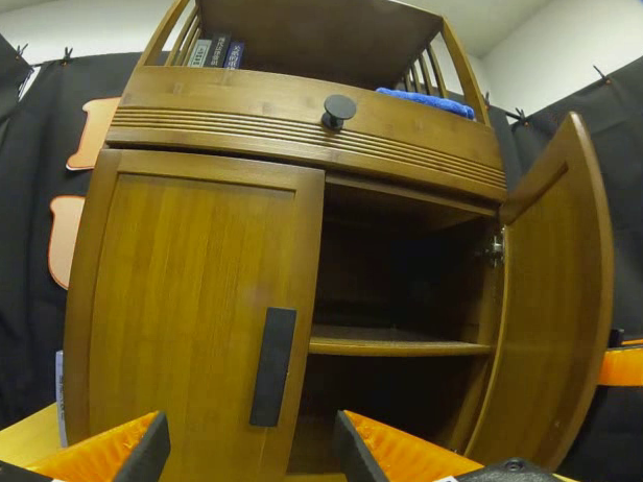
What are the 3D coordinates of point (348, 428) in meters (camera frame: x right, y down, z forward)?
(0.016, 0.095, 0.129)

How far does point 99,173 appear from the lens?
0.992 feet

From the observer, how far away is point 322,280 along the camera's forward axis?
0.71m

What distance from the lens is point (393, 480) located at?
82mm

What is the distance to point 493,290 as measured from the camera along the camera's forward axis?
0.43 m

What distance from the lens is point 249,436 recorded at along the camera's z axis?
29.6cm

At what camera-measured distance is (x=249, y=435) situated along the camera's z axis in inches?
11.66

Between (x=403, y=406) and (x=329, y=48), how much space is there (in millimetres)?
942

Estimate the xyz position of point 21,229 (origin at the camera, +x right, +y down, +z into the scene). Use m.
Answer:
(-0.889, -0.054, 0.703)

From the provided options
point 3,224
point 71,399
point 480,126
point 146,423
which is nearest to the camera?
point 146,423

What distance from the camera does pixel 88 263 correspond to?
28.4cm

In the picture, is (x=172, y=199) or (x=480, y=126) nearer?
(x=172, y=199)

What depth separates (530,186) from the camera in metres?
0.36

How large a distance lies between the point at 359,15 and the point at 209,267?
2.347 ft

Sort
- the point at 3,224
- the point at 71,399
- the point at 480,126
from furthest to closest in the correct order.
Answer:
1. the point at 3,224
2. the point at 480,126
3. the point at 71,399

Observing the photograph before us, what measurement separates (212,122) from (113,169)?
0.423 feet

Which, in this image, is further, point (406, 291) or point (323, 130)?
point (406, 291)

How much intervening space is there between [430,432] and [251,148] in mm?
566

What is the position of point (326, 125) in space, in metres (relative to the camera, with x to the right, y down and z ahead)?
(0.010, -0.157, 0.381)

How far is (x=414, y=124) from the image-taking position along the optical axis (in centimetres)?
41.9

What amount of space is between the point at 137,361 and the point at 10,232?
84.9 centimetres

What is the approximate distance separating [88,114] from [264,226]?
901 millimetres

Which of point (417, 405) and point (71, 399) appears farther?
point (417, 405)
